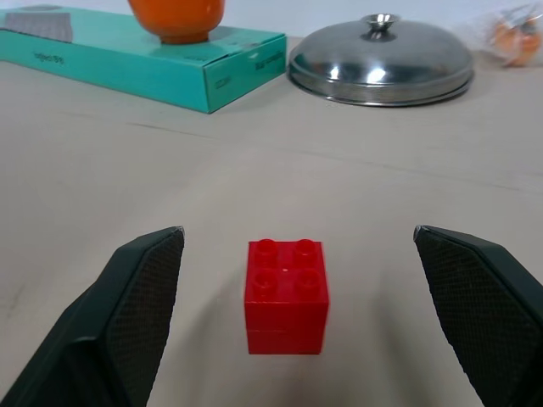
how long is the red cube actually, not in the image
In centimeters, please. 4 cm
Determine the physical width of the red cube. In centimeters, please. 3 cm
